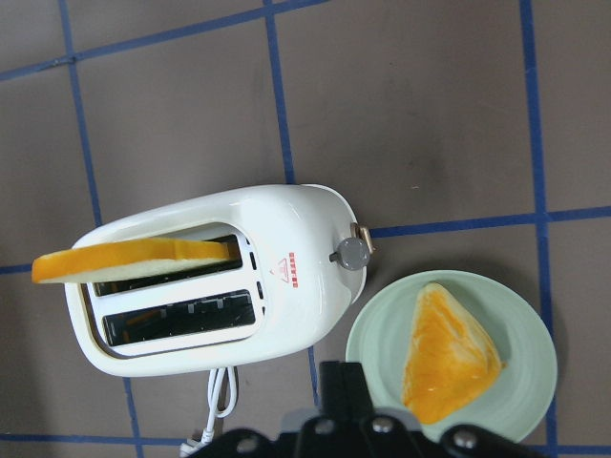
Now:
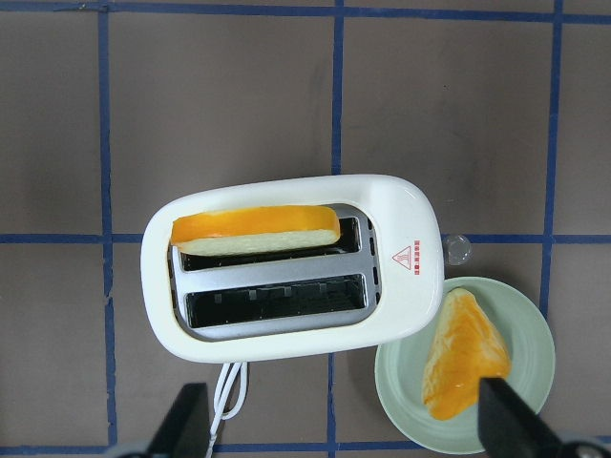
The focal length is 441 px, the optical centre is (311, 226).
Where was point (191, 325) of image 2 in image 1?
[111, 344]
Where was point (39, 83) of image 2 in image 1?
[36, 133]
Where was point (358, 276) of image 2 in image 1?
[246, 291]
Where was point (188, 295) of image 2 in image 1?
[104, 317]
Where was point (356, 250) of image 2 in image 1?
[241, 265]
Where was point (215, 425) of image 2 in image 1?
[210, 422]
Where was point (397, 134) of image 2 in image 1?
[346, 125]
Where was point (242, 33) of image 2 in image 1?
[183, 54]
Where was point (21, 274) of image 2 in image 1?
[51, 294]
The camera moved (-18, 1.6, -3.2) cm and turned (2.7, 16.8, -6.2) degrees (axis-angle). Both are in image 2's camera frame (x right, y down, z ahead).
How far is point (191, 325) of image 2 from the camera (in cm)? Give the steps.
Match in image 1: (111, 344)
Lens distortion: small
Corrected for the turn = (111, 344) rotated by (-2.7, -16.8, 6.2) degrees = (-97, 359)
Shift in x = -97 - 191 = -288 px
Pixels from centre = -97 - 311 = -408 px
Depth = (focal length × move right - pixels from centre × move ahead) / shift = (441 × (-18) - (-408) × (-3.2)) / (-288) = (-7938 - 1305.6) / (-288) = -9243.6 / (-288) = 32.1 cm
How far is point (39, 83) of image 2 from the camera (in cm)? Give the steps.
Match in image 1: (36, 133)
Lens distortion: small
Corrected for the turn = (36, 133) rotated by (-2.7, -16.8, 6.2) degrees = (-170, 87)
Shift in x = -170 - 39 = -209 px
Pixels from centre = -170 - 311 = -481 px
Depth = (focal length × move right - pixels from centre × move ahead) / shift = (441 × (-18) - (-481) × (-3.2)) / (-209) = (-7938 - 1539.2) / (-209) = -9477.2 / (-209) = 45.3 cm
